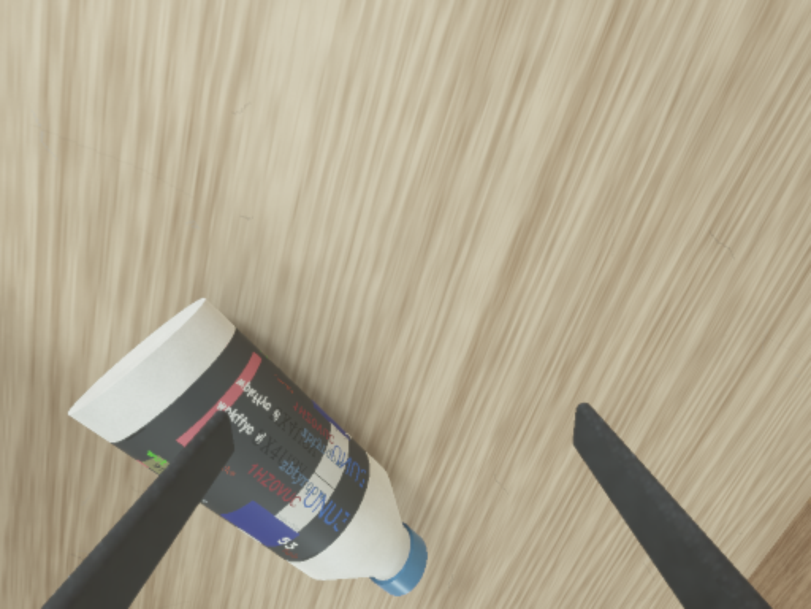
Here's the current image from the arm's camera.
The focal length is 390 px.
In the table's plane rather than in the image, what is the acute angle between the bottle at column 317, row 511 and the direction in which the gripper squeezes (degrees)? 57°
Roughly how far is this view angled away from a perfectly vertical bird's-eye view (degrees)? 24°
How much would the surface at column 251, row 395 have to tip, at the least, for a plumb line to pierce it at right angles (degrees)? 55°
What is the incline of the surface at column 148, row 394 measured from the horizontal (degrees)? 15°
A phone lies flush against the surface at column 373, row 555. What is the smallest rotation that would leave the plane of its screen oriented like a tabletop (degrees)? 30°
